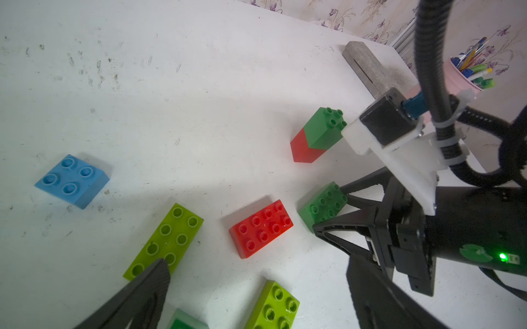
- fingertip distance (the blue brick at column 74, row 181): 17.0 cm
- fingertip distance (the green toy brick at column 326, row 124): 16.8 cm
- fingertip distance (the lime green lego brick at column 171, row 239): 10.2 cm
